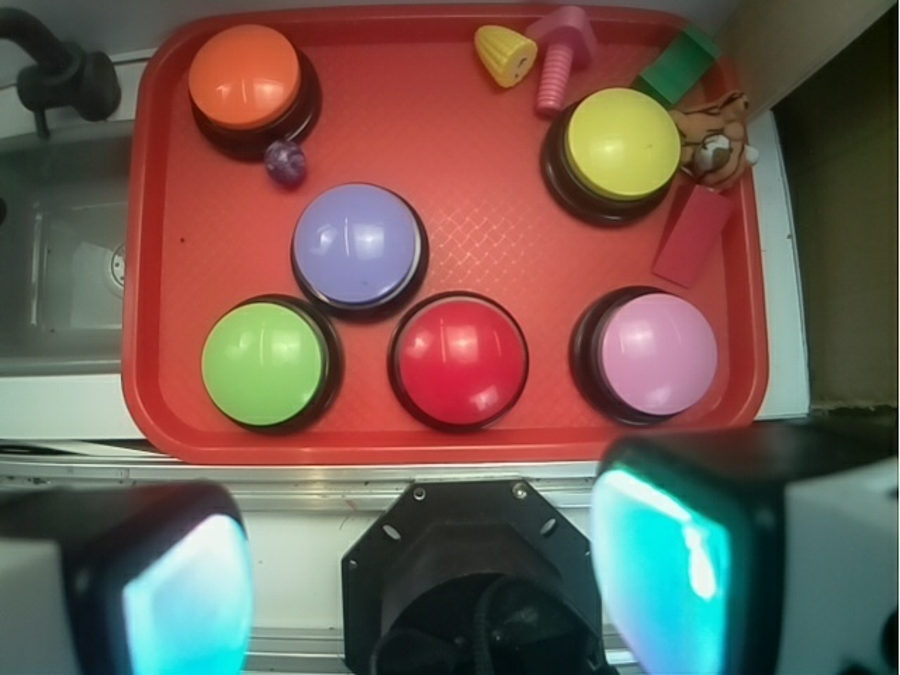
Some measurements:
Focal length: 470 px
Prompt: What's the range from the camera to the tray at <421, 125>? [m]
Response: 0.309 meters.

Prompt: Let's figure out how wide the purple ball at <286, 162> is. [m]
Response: 0.028 meters.

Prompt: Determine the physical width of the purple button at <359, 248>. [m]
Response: 0.076 meters.

